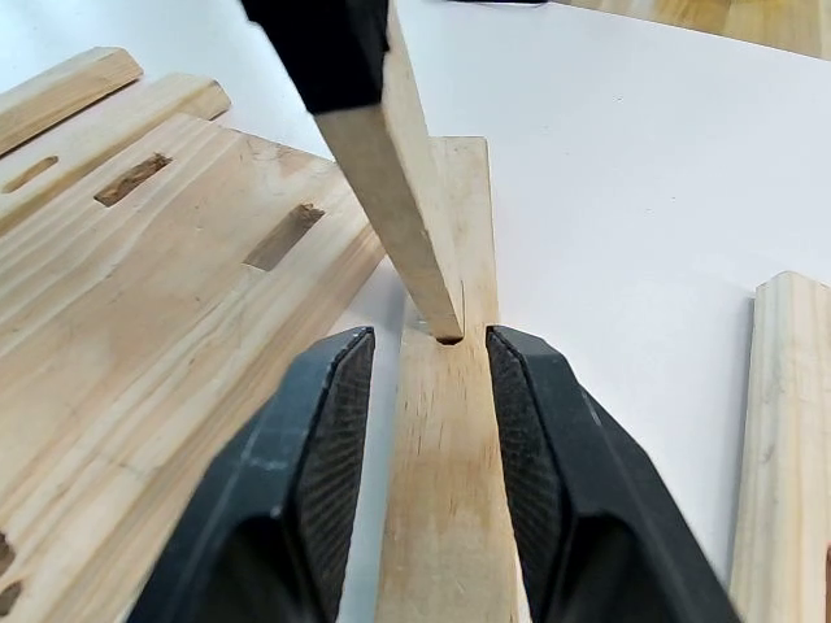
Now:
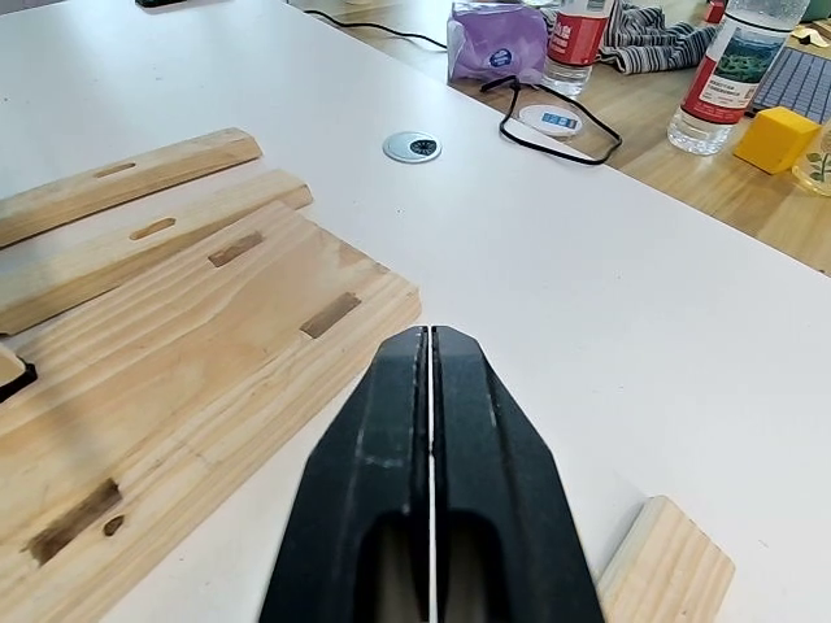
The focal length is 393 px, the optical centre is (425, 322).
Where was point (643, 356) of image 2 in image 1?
[683, 161]
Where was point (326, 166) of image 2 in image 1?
[232, 66]
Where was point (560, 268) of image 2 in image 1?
[556, 102]
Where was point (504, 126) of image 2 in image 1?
out of view
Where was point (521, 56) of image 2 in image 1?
out of view
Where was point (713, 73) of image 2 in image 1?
out of view
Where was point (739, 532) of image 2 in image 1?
out of view
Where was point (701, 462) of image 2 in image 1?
[790, 239]
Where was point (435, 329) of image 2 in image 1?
on the gripper
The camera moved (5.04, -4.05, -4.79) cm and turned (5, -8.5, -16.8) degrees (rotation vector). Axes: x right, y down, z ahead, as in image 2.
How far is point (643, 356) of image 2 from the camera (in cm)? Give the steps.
Match in image 1: (683, 161)
Lens distortion: small
Without the rotation = (683, 161) rotated by (-5, 8.5, 16.8) degrees = (804, 279)
Shift in x = 804 - 643 = 161 px
Pixels from centre = 804 - 425 = 379 px
Depth = (focal length * move right - pixels from centre * move ahead) / shift = (393 * 5.04 - 379 * (-4.79)) / 161 = (1980.72 - (-1815.41)) / 161 = 3796.13 / 161 = 23.6 cm
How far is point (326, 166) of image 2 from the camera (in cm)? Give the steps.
Match in image 1: (232, 66)
Lens distortion: small
Without the rotation = (232, 66) rotated by (-5, 8.5, 16.8) degrees = (375, 90)
Shift in y = 90 - 166 = -76 px
Pixels from centre = 90 - 322 = -232 px
Depth = (focal length * move down - pixels from centre * move ahead) / shift = (393 * (-4.05) - (-232) * (-4.79)) / (-76) = (-1591.65 - 1111.28) / (-76) = -2702.93 / (-76) = 35.6 cm
